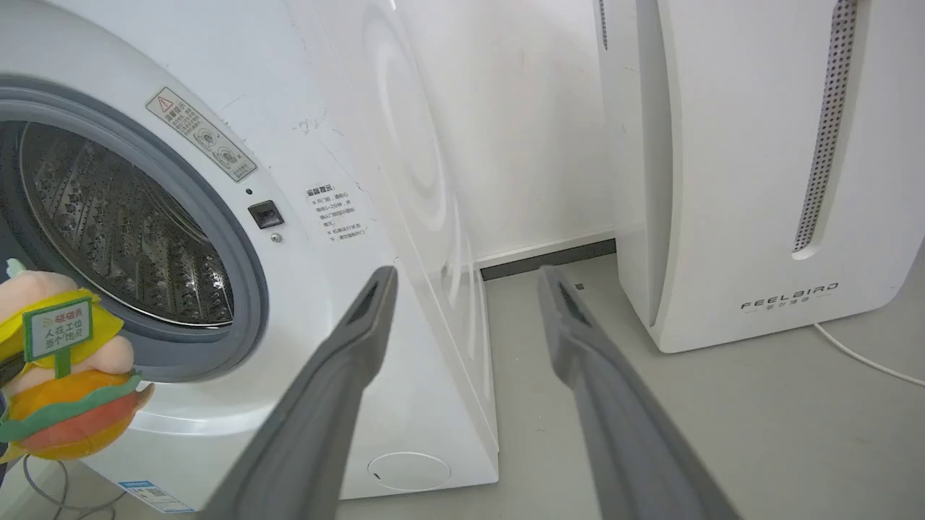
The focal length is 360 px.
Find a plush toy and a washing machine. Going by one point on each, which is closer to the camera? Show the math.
Plush toy: at (72, 398), depth ≈ 24.7 cm
Washing machine: at (226, 175), depth ≈ 28.5 cm
Comparison: 24.7 < 28.5
Answer: plush toy
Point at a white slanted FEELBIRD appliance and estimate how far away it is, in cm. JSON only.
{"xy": [766, 107], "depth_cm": 37.2}
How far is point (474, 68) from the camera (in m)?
0.69
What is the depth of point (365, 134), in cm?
28.8
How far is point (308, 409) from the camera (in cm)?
6.6
